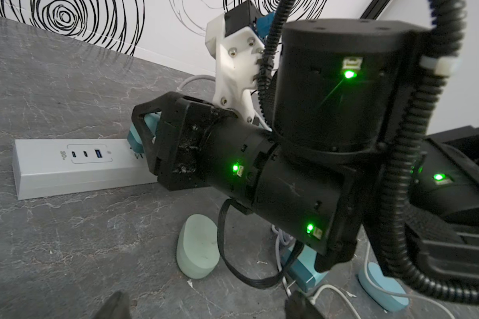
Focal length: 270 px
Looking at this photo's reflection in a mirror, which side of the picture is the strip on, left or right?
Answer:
Right.
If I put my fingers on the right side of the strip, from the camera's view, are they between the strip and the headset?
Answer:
Yes.
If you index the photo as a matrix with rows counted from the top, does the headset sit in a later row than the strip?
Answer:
Yes.
